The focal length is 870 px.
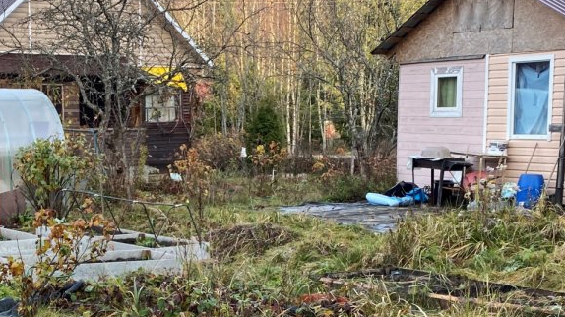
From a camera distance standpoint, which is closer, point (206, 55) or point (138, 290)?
point (138, 290)

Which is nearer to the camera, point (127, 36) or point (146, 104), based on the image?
point (127, 36)

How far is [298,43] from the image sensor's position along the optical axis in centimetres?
2470

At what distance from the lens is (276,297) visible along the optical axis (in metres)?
5.94

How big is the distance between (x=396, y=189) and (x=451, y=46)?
2566mm

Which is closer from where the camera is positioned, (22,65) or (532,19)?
(532,19)

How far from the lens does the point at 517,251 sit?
27.1 ft

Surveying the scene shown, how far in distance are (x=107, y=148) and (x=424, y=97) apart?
5.43 m

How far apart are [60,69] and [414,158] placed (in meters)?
6.94

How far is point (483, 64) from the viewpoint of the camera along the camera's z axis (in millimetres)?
13653

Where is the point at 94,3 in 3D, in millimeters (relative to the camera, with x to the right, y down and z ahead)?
(-2882, -2386, 13564)

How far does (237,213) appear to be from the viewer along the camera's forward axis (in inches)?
448

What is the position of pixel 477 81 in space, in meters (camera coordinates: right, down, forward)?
(3.14, -1.24, 13.77)

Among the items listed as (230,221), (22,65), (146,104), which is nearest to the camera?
(230,221)

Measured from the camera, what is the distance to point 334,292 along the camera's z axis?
20.7 ft

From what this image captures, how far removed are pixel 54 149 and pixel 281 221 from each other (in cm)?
283

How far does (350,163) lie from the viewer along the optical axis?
1840 centimetres

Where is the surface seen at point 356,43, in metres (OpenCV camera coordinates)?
(1.68, -2.59, 19.53)

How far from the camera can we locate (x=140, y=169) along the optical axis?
14663mm

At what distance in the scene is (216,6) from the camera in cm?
2734

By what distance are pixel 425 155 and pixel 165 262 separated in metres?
7.60

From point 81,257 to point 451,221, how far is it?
377 cm

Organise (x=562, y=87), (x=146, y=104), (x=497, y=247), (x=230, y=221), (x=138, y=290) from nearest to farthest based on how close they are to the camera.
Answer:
(x=138, y=290)
(x=497, y=247)
(x=230, y=221)
(x=562, y=87)
(x=146, y=104)
